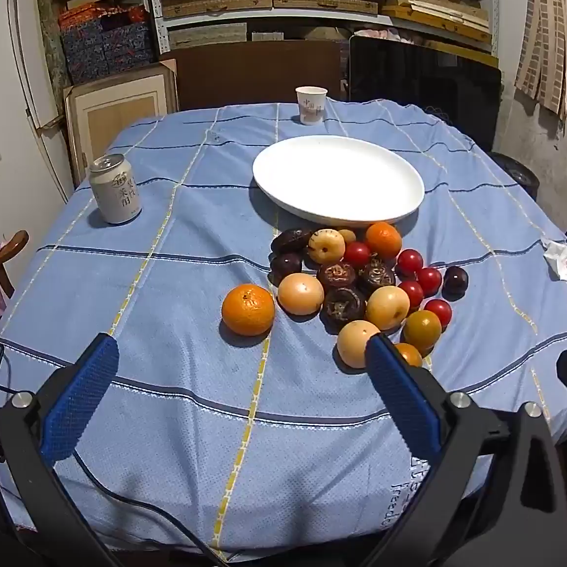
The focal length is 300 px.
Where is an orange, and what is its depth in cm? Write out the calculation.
Location: (249, 306)
Edges: (221, 310), (274, 310)
Span in the image = 274 − 221 = 53 px
Physical span ≈ 4.6 cm
Distance from the camera = focal length × physical span ÷ span in the image = 300 × 4.6 ÷ 53 = 26.0 cm
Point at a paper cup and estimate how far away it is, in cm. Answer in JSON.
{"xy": [312, 98], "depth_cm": 59.2}
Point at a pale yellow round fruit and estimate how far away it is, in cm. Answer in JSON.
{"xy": [388, 304], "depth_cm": 24.1}
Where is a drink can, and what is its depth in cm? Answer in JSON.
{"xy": [113, 185], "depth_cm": 37.3}
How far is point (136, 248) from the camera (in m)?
0.372
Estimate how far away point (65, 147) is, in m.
1.463
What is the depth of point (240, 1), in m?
1.052
